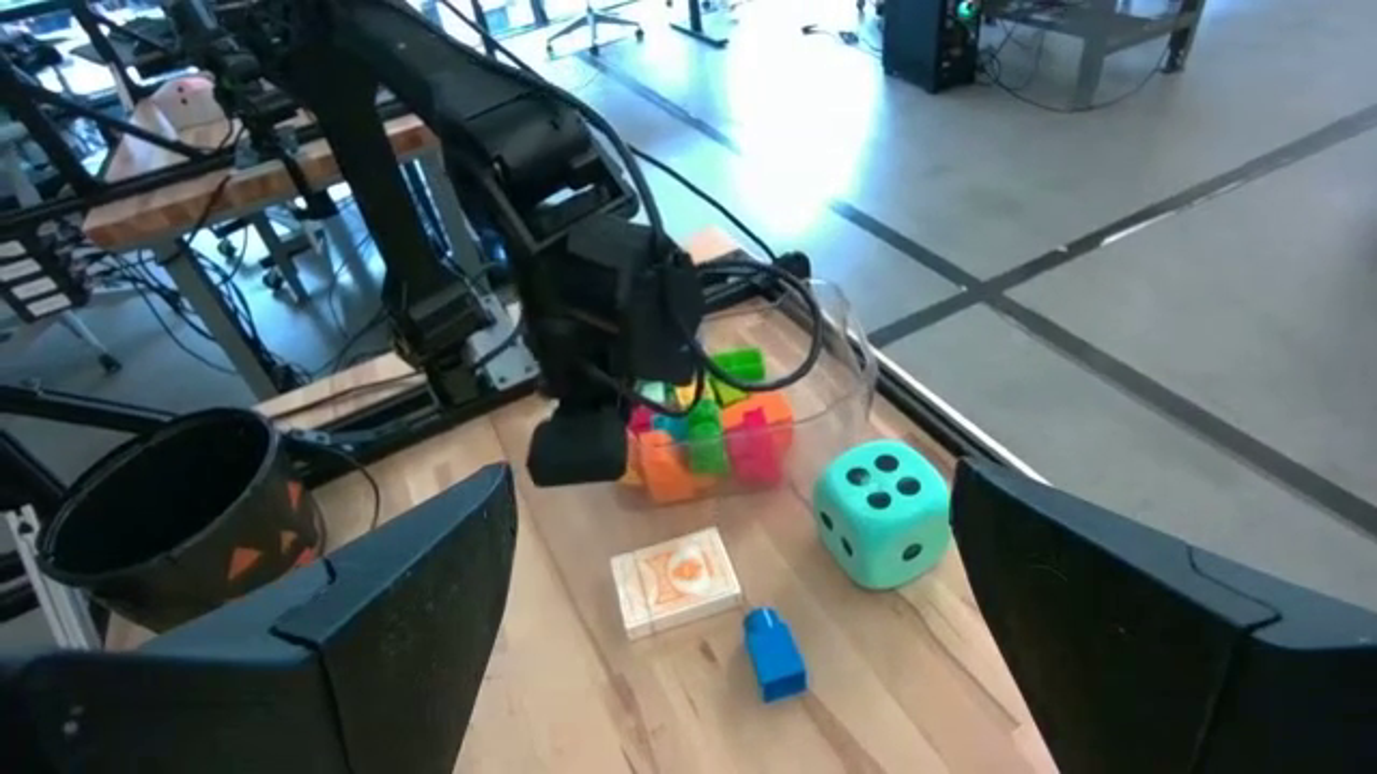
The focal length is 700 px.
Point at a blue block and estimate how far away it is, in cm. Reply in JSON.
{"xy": [782, 676], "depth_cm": 46.6}
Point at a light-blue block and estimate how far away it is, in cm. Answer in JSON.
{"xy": [883, 495], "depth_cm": 50.6}
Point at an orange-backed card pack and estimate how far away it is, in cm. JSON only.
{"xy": [676, 577], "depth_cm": 55.1}
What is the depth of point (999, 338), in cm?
204.6
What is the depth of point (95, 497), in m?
0.57
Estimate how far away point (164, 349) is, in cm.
265.5
